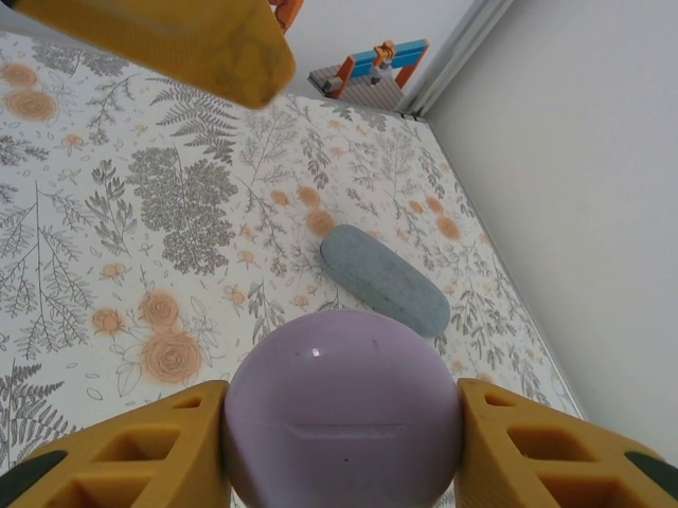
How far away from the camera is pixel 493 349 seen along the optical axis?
1.625 feet

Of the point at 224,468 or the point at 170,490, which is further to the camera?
the point at 224,468

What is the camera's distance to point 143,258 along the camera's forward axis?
1.187 feet

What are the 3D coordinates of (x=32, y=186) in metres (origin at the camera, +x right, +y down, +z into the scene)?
(-0.262, -0.057, 0.352)

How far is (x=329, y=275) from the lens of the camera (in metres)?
0.442

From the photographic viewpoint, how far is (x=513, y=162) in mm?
656

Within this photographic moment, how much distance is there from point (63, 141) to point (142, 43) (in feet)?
1.225

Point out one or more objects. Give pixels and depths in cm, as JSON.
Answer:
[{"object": "rounded lilac charging case", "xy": [341, 407], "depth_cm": 7.7}]

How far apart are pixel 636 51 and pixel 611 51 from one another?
3.0 cm

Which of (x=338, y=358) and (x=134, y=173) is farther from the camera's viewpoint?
(x=134, y=173)

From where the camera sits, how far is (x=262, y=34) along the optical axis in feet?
0.319

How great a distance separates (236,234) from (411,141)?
1.222 feet

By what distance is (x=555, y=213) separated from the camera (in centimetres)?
59.6

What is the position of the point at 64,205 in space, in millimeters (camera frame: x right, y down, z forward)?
(-237, -41, 355)

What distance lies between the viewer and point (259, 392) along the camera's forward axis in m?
0.077

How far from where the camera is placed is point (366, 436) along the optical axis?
7.7 centimetres

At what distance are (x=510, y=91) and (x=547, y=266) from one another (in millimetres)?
285
